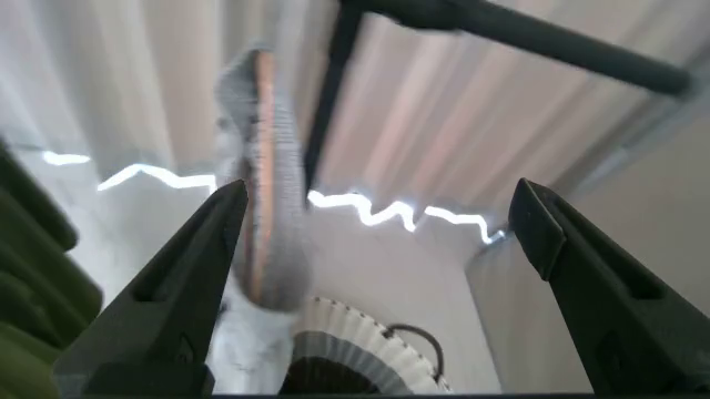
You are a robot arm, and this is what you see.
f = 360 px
**Question:** What is the depth value of the point at (46, 180)?
**Answer:** 1.21 m

**Question:** Camera-to-point at (369, 68) range?
**Answer:** 1.04 m

**Question:** If I'm looking through this camera, how far away is the point at (592, 211)?
**Answer:** 1.12 m

